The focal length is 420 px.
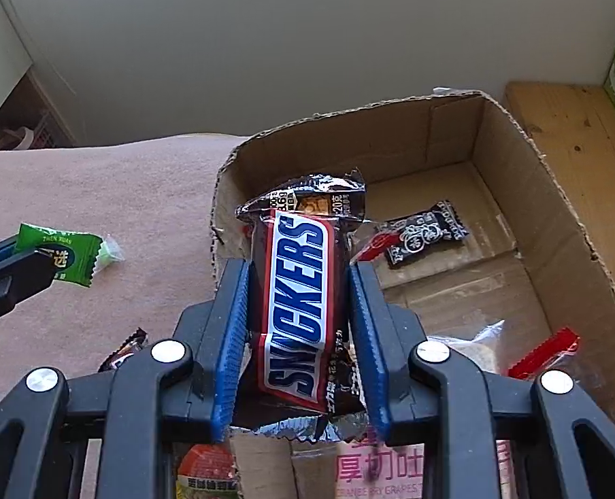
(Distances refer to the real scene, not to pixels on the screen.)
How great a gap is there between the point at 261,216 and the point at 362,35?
0.600 meters

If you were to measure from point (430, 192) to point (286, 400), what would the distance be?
0.199m

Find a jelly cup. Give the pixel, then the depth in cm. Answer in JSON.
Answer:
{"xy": [211, 482], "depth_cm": 18.6}

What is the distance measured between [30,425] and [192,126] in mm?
844

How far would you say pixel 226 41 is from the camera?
636mm

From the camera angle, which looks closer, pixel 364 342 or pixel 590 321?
pixel 364 342

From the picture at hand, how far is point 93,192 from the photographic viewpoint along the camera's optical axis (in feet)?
1.025

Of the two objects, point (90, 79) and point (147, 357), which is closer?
point (147, 357)

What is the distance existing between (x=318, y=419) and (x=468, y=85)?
0.725 m

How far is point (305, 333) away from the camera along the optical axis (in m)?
0.106

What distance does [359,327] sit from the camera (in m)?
0.101

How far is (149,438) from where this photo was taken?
0.061 m

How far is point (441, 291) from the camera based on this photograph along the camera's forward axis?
0.234 metres

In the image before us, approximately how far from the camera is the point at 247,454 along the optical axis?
0.158 m

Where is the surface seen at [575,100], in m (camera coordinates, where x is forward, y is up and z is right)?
(0.623, 0.248, 0.499)

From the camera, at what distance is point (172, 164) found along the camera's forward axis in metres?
0.313

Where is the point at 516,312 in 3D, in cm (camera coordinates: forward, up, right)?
(22.0, -4.1, 11.9)

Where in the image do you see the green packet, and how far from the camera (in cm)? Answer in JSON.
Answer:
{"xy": [64, 254], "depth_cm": 15.1}

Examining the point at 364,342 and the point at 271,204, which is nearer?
the point at 364,342
